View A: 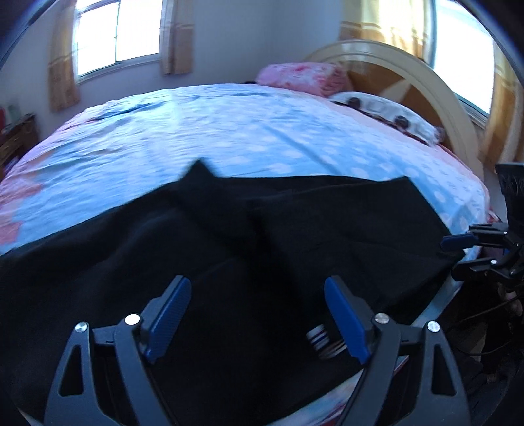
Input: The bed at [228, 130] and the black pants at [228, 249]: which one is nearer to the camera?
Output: the black pants
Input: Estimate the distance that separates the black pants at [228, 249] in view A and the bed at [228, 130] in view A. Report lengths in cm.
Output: 29.6 cm
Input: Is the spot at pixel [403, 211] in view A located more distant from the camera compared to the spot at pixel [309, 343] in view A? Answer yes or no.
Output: yes
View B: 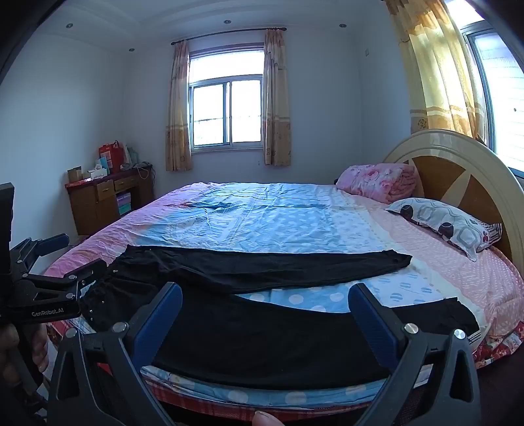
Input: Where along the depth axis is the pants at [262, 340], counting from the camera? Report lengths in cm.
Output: 30.2 cm
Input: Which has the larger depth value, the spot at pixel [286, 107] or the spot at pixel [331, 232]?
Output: the spot at pixel [286, 107]
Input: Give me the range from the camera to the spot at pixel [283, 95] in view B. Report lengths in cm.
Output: 201.8 cm
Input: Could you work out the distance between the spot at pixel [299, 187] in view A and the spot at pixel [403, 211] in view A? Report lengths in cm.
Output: 14.6 cm
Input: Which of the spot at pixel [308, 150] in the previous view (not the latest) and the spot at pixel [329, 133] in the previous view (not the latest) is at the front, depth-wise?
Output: the spot at pixel [308, 150] in the previous view (not the latest)
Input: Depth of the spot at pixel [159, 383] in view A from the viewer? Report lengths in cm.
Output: 7.9 cm
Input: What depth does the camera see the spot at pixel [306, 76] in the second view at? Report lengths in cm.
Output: 197.4 cm
